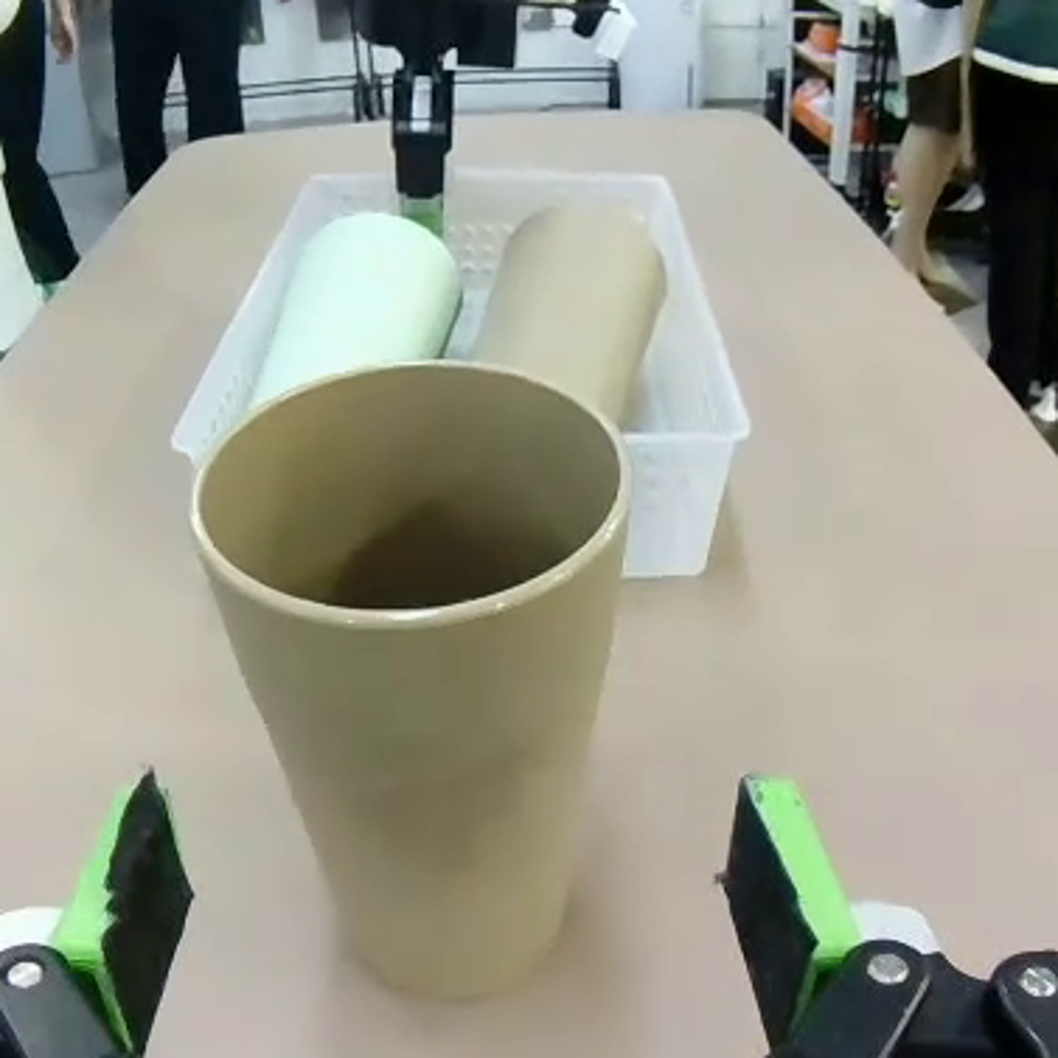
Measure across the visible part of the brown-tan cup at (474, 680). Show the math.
Physical size ~ 6.9 cm
Endpoints: (245, 680), (601, 680)
Size in the image = 601 - 245 = 356 px
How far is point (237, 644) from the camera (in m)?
0.186
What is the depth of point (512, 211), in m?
0.577
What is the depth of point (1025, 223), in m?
1.650
